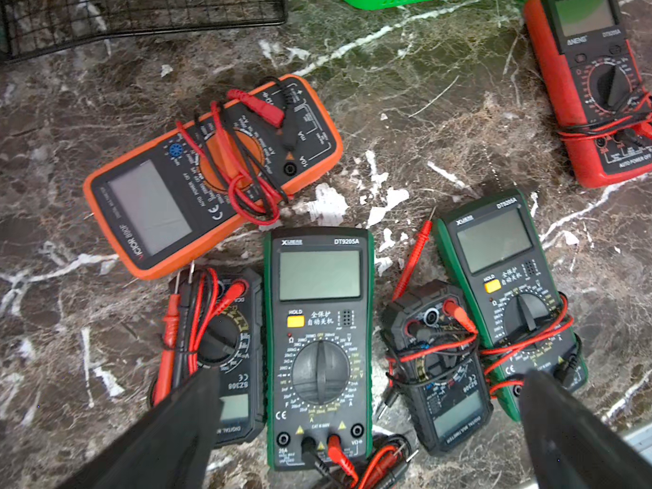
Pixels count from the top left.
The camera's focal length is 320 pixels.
**To make the green-edged multimeter at pixel x=317, y=259 bump the red multimeter at pixel x=615, y=123 by a sideways shove, should the shove go rightward or leftward, as the camera sees it?
A. rightward
B. leftward**
A

**In a copy of this image mirrored left-to-right, is the orange multimeter at pixel x=165, y=208 to the left or right of the red multimeter at pixel x=615, y=123?
A. left
B. right**
B

**If you packed items into a bag while scanning the picture left to right, would the green-edged multimeter at pixel x=317, y=259 go in after the orange multimeter at pixel x=165, y=208?
A. no
B. yes**
B

